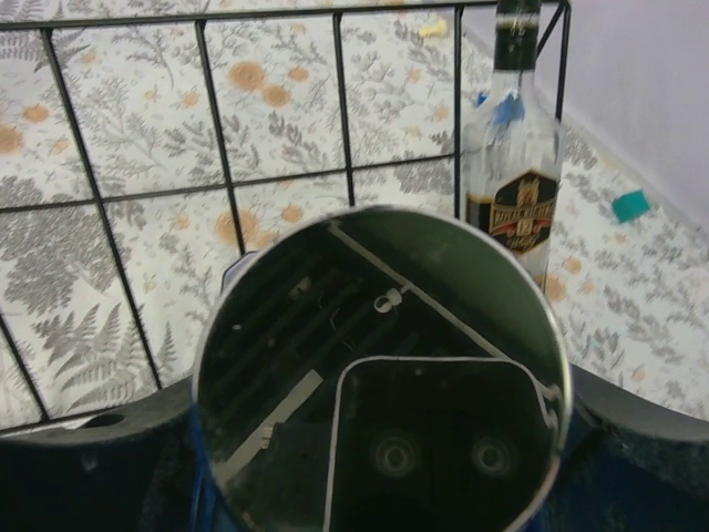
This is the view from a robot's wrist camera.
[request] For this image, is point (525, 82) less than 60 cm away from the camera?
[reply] Yes
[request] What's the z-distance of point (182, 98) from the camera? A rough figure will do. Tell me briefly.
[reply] It's roughly 52 cm from the lens.
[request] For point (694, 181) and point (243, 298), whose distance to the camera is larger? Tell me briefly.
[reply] Point (694, 181).
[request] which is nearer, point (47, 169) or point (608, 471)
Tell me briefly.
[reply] Point (608, 471) is nearer the lens.
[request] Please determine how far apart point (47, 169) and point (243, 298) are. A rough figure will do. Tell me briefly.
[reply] About 49 cm, straight-line.
